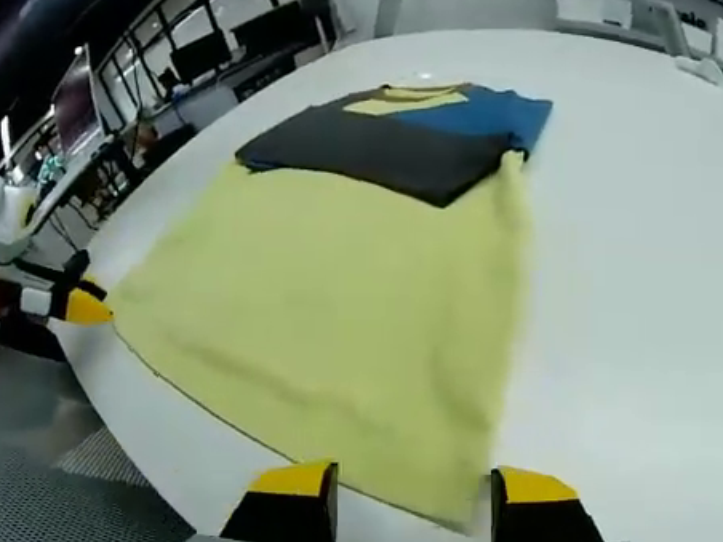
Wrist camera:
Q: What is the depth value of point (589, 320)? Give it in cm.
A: approximately 13.1 cm
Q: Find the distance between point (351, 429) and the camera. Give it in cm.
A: approximately 13.3 cm
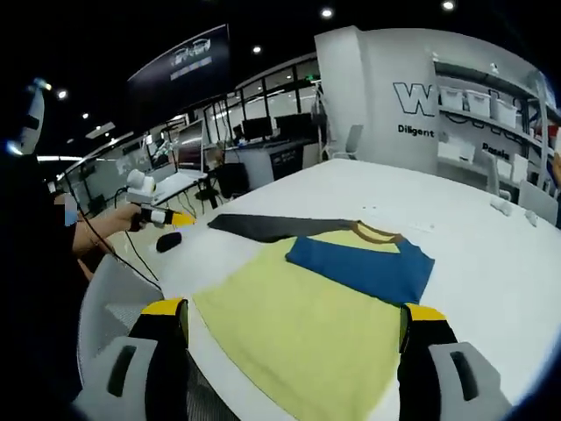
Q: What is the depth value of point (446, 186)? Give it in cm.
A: approximately 64.7 cm
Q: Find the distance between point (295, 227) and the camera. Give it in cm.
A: approximately 49.9 cm
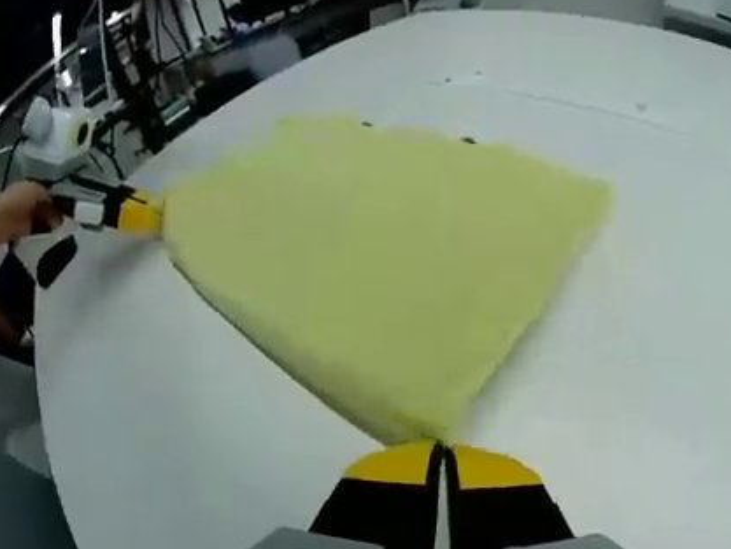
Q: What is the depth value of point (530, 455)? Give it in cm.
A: approximately 12.5 cm
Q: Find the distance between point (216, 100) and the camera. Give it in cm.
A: approximately 244.0 cm
